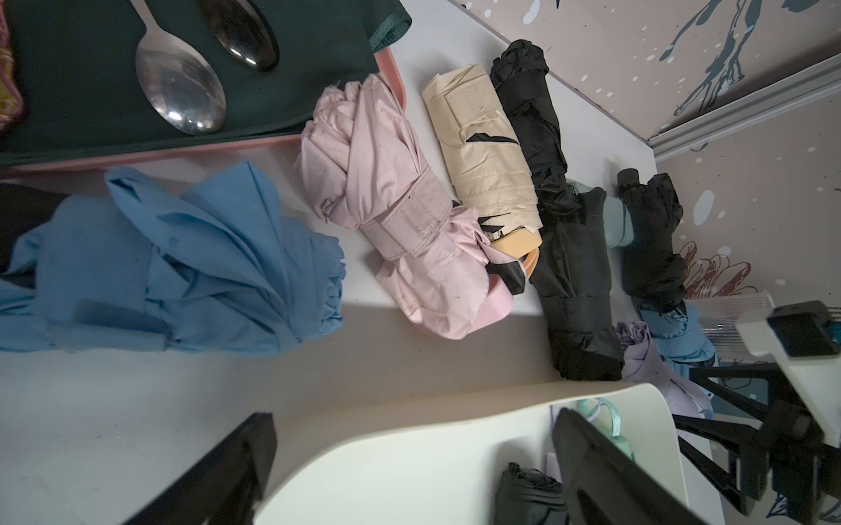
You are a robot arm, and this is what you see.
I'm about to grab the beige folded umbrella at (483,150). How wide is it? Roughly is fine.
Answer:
68 mm
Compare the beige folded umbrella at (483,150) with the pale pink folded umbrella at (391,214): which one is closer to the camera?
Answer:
the pale pink folded umbrella
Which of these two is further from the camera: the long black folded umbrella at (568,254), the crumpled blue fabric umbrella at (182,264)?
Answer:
the long black folded umbrella
